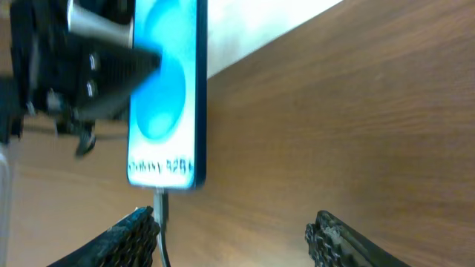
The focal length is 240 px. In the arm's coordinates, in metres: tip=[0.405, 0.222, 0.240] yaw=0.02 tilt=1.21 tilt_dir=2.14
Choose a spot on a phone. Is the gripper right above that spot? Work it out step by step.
Phone: at (167, 114)
Spot straight below the gripper: (455, 246)
Offset right in the image ≈ -0.043 m
Offset up in the image ≈ 0.065 m
Image right, in the arm's axes = (cos(yaw), sin(yaw)) = (cos(0.02), sin(0.02)) = (1.000, 0.020)
Image up, in the arm's axes = (-sin(yaw), cos(yaw)) = (-0.020, 1.000)
Move = offset right · image right + offset up · image up = -0.043 · (1.000, 0.020) + 0.065 · (-0.020, 1.000) = (-0.044, 0.064) m
New position = tip + move = (0.405, 0.222) + (-0.044, 0.064) = (0.361, 0.286) m
Distance to move = √((-0.044)² + 0.064²) = 0.078 m
Lined up (within 0.02 m)? 0.078 ≥ 0.02, so no
